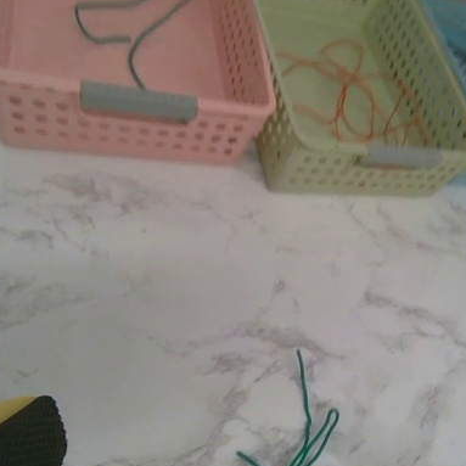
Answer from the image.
Input: How far sideways must you move the gripper to be aligned with the pink basket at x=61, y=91? (in m) Roughly is fine.
Output: 0.15 metres to the left to line up with the pink basket.
Input: After a 0.2 metres push forward along its pointing axis, is the end effector still shy of the pink basket?
Output: yes
